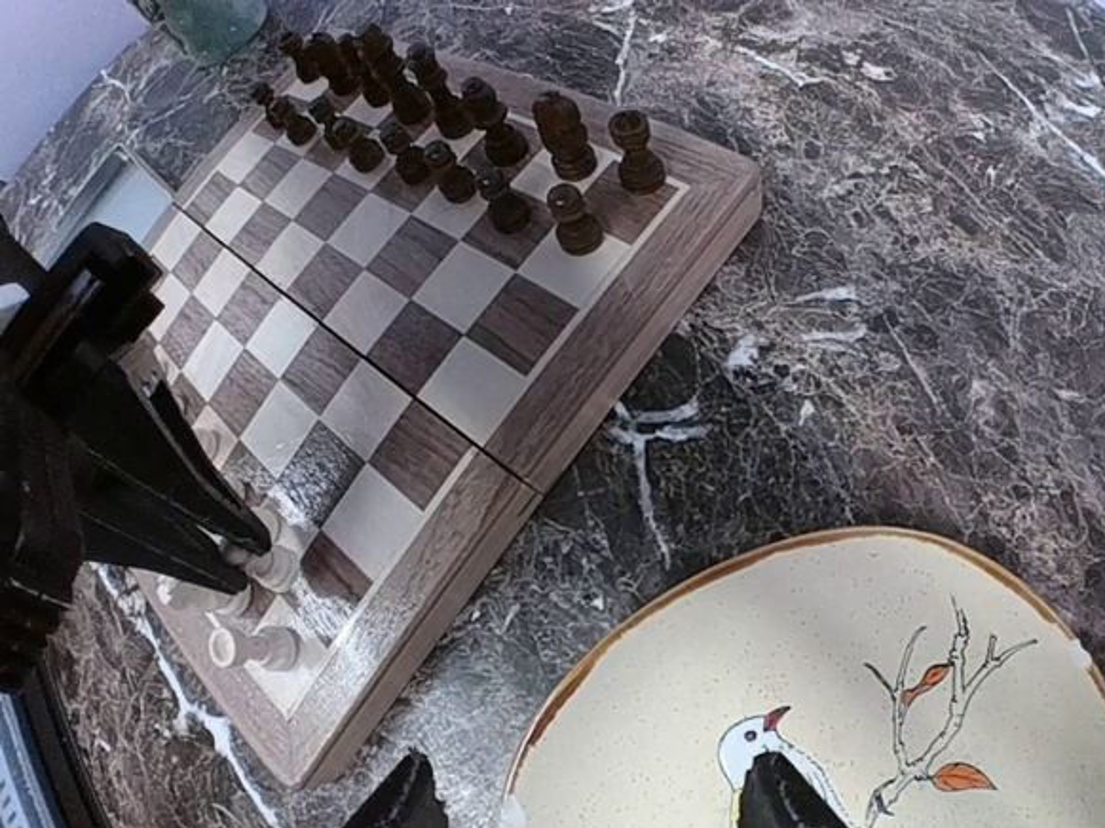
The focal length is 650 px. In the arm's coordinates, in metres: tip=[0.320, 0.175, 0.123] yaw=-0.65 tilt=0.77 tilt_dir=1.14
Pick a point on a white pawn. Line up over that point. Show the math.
White pawn: at (272, 650)
Going straight down, the gripper lands at: (662, 720)
Gap right in the image ≈ -0.130 m
Gap up in the image ≈ 0.018 m
Image right, in the arm's axes = (cos(yaw), sin(yaw)) = (cos(-0.65), sin(-0.65)) = (0.796, -0.605)
Image up, in the arm's axes = (-sin(yaw), cos(yaw)) = (0.605, 0.796)
Move = gap right * image right + gap up * image up = -0.130 * (0.796, -0.605) + 0.018 * (0.605, 0.796) = (-0.093, 0.093) m
Target = tip + move = (0.320, 0.175) + (-0.093, 0.093) = (0.227, 0.268) m
Distance to move = sqrt((-0.093)^2 + 0.093^2) = 0.132 m
Lined up before moving (within 0.02 m)? 0.132 >= 0.02, so no
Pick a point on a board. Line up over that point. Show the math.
Board: at (399, 369)
Going straight down, the gripper lands at: (662, 720)
Gap right in the image ≈ -0.089 m
Gap up in the image ≈ 0.120 m
Image right, in the arm's axes = (cos(yaw), sin(yaw)) = (cos(-0.65), sin(-0.65)) = (0.796, -0.605)
Image up, in the arm's axes = (-sin(yaw), cos(yaw)) = (0.605, 0.796)
Move = gap right * image right + gap up * image up = -0.089 * (0.796, -0.605) + 0.120 * (0.605, 0.796) = (0.002, 0.149) m
Target = tip + move = (0.320, 0.175) + (0.002, 0.149) = (0.322, 0.324) m
Distance to move = sqrt(0.002^2 + 0.149^2) = 0.149 m
Lined up before moving (within 0.02 m)? 0.149 >= 0.02, so no
